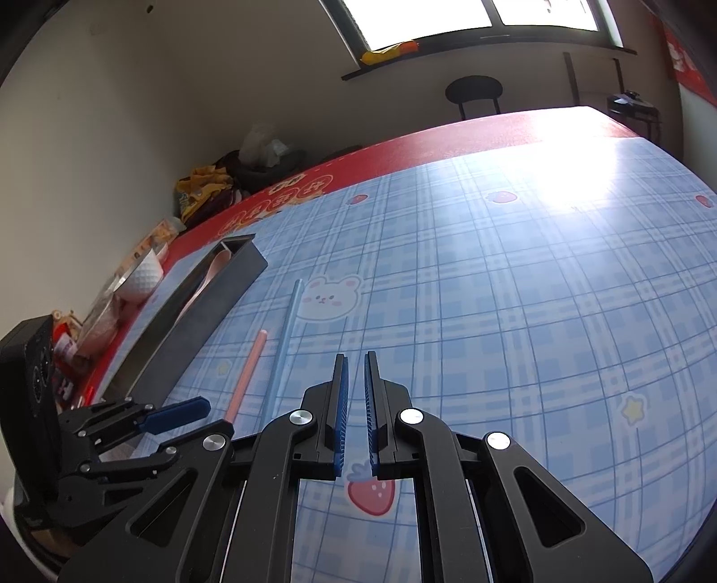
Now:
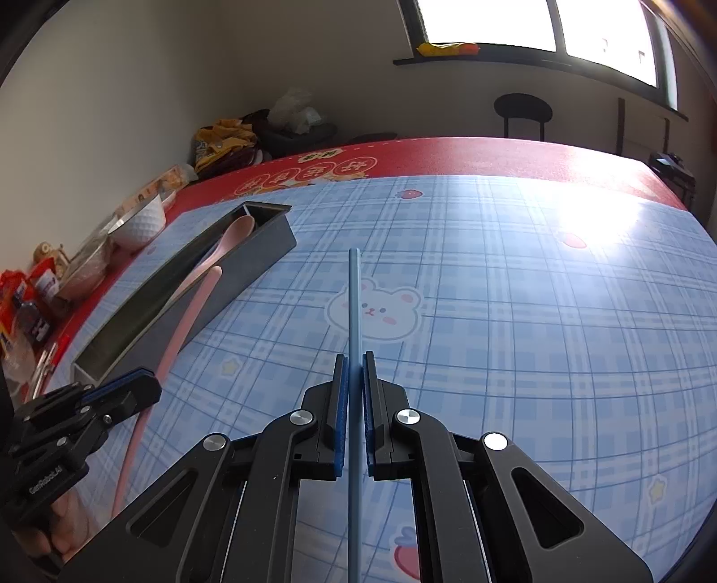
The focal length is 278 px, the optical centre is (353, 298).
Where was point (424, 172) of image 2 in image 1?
[371, 176]
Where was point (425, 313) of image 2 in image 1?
[364, 291]
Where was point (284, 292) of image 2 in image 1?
[260, 302]
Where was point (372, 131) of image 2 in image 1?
[338, 148]
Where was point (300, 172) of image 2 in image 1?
[270, 203]
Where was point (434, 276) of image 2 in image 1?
[373, 260]
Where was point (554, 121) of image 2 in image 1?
[506, 93]
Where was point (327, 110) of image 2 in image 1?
[293, 139]
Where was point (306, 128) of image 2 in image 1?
[276, 159]
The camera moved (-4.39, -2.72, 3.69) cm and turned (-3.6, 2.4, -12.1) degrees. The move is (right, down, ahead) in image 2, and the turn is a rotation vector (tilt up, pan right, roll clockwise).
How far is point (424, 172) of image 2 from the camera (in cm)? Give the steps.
In image 1: (371, 176)
Lens distortion: too large to triangulate
Estimated depth ≈ 33.3 cm
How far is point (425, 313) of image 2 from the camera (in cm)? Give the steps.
In image 1: (364, 291)
Lens distortion: small
Without the rotation = (364, 291) rotated by (3.6, -2.4, 12.1) degrees = (356, 275)
Disparity in x = 356 - 425 = -69 px
Pixels from centre = 356 - 353 = 3 px
Depth = (focal length × move right - pixels from centre × move ahead) / disparity = (278 × (-4.39) - 3 × 3.69) / (-69) = (-1220.42 - 11.07) / (-69) = -1231.49 / (-69) = 17.8 cm
